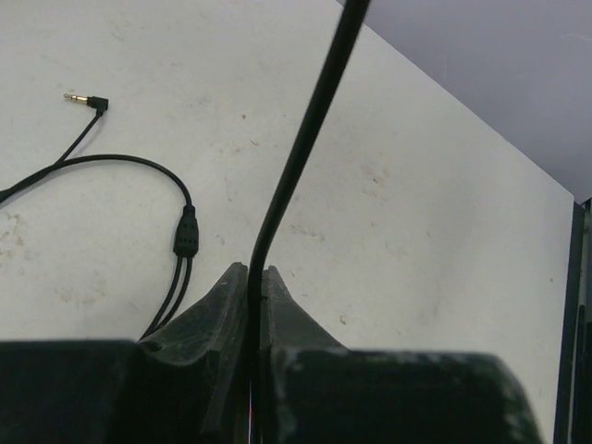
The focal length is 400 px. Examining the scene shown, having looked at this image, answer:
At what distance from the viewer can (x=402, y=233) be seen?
0.348 meters

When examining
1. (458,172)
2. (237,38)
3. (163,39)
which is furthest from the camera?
(458,172)

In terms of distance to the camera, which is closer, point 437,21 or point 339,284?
point 339,284

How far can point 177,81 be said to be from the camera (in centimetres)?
32.5

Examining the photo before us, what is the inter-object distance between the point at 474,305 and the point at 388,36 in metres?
0.436

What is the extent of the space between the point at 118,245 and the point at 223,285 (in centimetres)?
13.7

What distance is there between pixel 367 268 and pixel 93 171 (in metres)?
0.204

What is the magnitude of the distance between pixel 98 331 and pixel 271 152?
19.2 centimetres

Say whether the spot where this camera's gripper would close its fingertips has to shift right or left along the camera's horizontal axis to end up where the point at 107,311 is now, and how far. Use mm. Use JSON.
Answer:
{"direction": "left", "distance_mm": 85}

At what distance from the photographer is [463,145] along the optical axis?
19.09 inches

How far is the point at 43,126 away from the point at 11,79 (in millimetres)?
45

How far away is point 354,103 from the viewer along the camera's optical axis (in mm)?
429

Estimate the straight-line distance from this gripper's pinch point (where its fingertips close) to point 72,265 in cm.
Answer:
12.4

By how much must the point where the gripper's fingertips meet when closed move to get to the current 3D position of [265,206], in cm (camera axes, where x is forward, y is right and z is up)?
(14.7, -0.8, 3.0)

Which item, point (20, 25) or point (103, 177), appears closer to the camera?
point (103, 177)

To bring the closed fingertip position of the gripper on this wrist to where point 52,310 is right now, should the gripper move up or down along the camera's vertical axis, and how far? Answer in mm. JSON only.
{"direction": "down", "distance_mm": 26}

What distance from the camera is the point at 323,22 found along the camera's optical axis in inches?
19.64

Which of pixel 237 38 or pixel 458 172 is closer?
pixel 237 38

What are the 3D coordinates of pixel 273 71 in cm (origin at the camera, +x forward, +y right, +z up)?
(39.4, -2.3, 14.8)

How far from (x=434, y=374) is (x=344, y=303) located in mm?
252

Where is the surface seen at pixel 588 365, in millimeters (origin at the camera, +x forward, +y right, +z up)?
(365, 257, -127)

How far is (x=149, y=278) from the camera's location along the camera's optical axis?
22.6cm

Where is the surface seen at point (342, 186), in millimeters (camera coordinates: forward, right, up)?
(347, 39, 30)

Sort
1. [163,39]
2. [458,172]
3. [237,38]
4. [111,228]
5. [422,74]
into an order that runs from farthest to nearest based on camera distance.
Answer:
[422,74], [458,172], [237,38], [163,39], [111,228]

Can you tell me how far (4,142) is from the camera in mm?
229

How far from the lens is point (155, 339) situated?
0.079 metres

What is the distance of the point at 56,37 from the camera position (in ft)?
0.958
